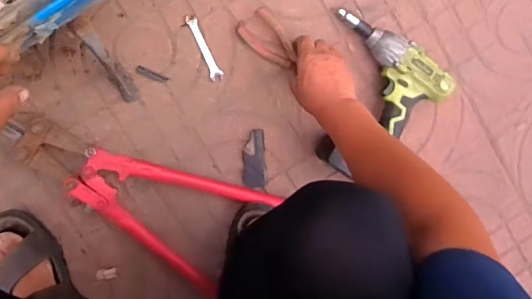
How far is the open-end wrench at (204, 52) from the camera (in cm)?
77.1
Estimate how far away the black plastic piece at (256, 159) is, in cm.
79.6
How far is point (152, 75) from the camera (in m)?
0.762
